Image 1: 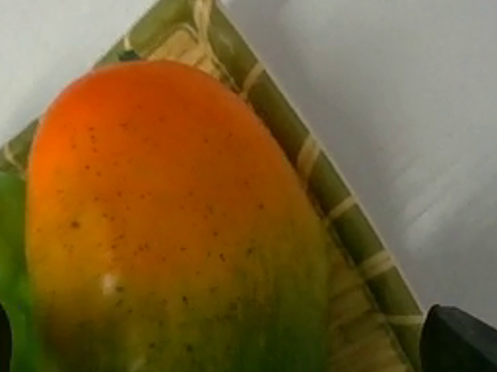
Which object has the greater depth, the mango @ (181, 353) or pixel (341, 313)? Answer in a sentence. Between the mango @ (181, 353) and pixel (341, 313), the greater distance from the camera belongs to pixel (341, 313).
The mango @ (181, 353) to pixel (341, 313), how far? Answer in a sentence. As the crow flies, the mango @ (181, 353) to pixel (341, 313) is 5.8 centimetres.
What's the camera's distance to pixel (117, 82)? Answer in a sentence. Pixel (117, 82) lies at roughly 15.2 centimetres from the camera.
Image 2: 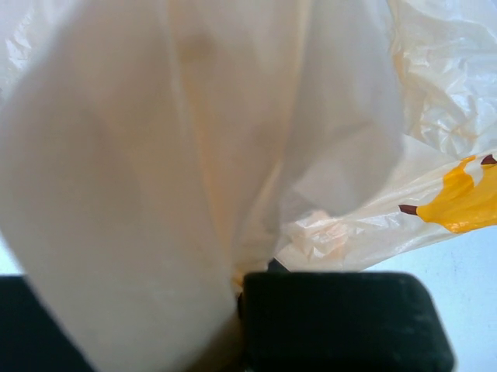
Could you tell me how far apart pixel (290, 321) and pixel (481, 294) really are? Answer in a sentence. A string stretched from pixel (290, 321) to pixel (481, 294) would measure 38.9 centimetres.
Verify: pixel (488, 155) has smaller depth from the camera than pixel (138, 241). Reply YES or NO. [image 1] NO
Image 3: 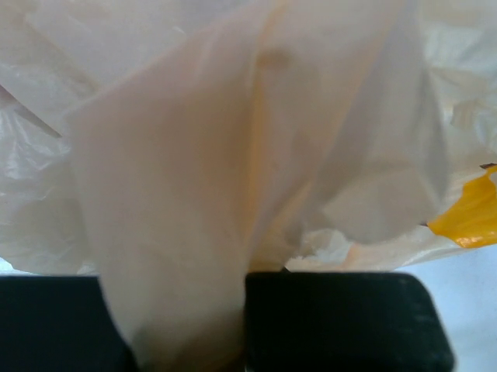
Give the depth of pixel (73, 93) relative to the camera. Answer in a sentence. In camera coordinates, pixel (73, 93) has a depth of 15.9 centimetres.
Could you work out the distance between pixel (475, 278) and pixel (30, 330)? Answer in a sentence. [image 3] In the real scene, pixel (475, 278) and pixel (30, 330) are separated by 36.2 centimetres, point to point.
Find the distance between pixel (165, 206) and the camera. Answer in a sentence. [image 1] The distance between the lens and pixel (165, 206) is 14.0 centimetres.
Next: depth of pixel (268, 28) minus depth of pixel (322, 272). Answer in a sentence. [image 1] The front-to-back separation from pixel (322, 272) back to pixel (268, 28) is 4.4 centimetres.
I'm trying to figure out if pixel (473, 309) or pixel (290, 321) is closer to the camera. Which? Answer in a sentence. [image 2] Looking at pixel (473, 309) and pixel (290, 321), the camera sits closer to pixel (290, 321).
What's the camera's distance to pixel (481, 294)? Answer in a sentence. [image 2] In camera coordinates, pixel (481, 294) has a depth of 32.6 centimetres.
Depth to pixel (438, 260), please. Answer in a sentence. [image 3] The distance from the camera to pixel (438, 260) comes out to 26.4 centimetres.
